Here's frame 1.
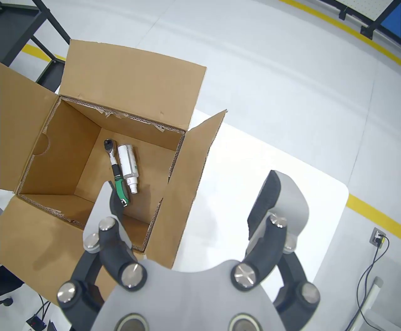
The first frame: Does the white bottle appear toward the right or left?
left

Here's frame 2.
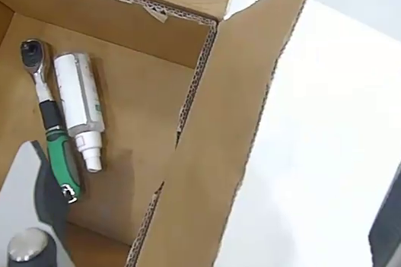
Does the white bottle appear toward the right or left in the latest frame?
left

